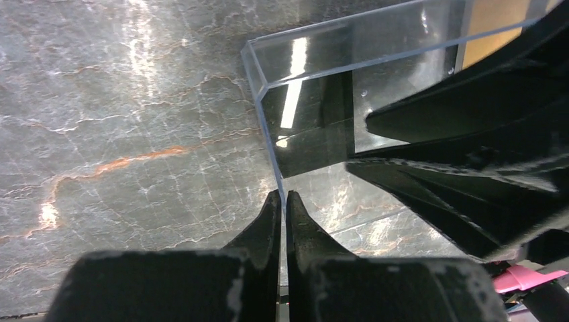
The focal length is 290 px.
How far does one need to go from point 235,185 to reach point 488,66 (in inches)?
6.24

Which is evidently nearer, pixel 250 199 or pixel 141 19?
pixel 141 19

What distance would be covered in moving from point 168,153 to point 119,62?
58mm

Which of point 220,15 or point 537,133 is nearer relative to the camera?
point 537,133

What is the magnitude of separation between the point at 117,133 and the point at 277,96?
0.303 feet

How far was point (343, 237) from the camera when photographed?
275 millimetres

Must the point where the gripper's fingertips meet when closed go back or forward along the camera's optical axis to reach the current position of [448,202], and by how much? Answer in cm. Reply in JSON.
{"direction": "back", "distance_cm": 2.3}

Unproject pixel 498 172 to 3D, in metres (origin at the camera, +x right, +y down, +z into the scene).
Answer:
(0.064, 0.003, 0.088)

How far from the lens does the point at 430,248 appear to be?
1.084 feet

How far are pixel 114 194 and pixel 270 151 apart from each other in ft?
0.342

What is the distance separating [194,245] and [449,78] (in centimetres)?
20.9

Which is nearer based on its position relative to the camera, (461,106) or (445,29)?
(461,106)

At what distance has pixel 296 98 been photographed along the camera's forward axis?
6.87 inches

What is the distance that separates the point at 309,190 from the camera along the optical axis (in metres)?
0.226

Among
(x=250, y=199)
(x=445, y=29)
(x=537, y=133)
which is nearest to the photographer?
(x=537, y=133)

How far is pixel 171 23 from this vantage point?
0.446 feet

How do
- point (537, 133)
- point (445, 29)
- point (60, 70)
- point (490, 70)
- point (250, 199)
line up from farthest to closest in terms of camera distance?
point (250, 199) → point (445, 29) → point (60, 70) → point (490, 70) → point (537, 133)

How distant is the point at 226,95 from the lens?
16.4 cm

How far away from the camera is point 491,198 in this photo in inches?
4.66

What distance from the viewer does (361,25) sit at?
15.8cm

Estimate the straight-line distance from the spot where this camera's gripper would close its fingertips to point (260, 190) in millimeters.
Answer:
68

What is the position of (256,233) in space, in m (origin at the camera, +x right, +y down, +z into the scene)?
(-0.010, 0.022, 0.092)

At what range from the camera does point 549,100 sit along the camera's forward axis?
0.362 ft

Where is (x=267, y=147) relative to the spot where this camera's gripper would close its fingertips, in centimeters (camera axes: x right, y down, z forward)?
(-1.2, -2.8, 4.3)

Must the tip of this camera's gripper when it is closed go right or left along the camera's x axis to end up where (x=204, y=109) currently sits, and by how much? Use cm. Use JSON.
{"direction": "left", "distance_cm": 4.6}

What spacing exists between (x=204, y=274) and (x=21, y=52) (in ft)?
0.522

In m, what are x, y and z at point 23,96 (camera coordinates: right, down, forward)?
(-0.129, -0.032, 0.139)
